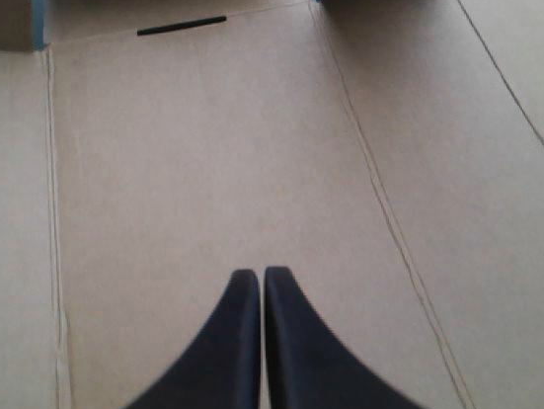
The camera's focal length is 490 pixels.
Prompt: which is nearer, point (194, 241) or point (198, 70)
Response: point (194, 241)

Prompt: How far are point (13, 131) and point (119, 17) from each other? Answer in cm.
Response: 12.5

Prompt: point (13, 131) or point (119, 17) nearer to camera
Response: point (13, 131)

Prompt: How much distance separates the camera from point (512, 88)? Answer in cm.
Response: 37.6

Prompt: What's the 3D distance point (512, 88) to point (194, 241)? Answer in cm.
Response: 26.7

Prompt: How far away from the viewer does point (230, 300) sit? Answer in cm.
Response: 10.1

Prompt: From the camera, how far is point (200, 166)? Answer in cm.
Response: 31.9

